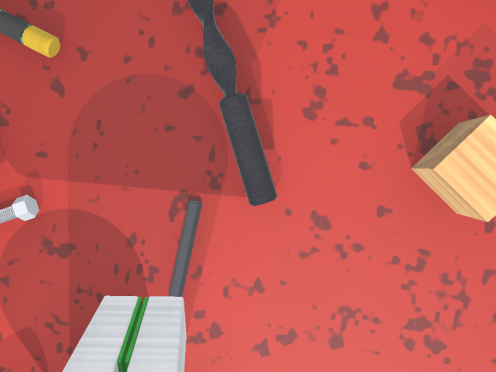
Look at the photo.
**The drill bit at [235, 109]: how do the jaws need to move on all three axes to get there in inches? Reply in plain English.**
It's 0.9 inches right, 1.4 inches up and 2.9 inches forward.

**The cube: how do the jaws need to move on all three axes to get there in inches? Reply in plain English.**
It's 4.1 inches right, 1.0 inches up and 1.8 inches forward.

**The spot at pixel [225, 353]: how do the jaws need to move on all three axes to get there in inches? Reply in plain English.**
It's 0.7 inches right, 2.5 inches down and 1.7 inches forward.

